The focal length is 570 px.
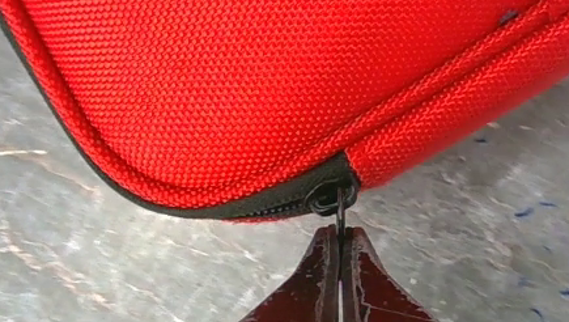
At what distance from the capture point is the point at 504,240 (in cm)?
20.5

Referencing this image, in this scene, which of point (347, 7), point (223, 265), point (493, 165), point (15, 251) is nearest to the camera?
point (347, 7)

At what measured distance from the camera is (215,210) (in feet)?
0.44

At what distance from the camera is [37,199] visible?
24.8cm

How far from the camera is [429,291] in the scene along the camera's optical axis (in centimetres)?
21.1

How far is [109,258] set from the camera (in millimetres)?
240

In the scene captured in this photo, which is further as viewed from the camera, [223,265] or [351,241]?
[223,265]

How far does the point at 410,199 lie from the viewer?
0.21 m

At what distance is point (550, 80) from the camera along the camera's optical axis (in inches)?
5.00

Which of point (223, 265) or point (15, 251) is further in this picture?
point (15, 251)

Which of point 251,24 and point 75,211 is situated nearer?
point 251,24

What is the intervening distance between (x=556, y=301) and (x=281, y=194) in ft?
0.43

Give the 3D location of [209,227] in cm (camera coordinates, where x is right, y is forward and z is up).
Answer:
(-2.9, 23.1, -2.7)

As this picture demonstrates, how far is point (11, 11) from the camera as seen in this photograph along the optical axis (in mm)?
140

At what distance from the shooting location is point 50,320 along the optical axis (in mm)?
246

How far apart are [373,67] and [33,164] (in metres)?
0.18

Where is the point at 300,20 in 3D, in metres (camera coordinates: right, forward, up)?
(0.004, 0.126, 0.031)

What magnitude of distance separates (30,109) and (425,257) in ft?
0.57

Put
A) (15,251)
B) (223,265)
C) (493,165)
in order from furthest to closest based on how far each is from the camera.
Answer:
(15,251), (223,265), (493,165)

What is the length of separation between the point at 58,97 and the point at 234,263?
11.2 centimetres

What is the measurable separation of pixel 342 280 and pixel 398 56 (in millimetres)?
51

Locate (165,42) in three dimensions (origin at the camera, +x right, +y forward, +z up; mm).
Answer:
(-26, 131, 26)

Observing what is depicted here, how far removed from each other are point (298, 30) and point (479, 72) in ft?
0.14
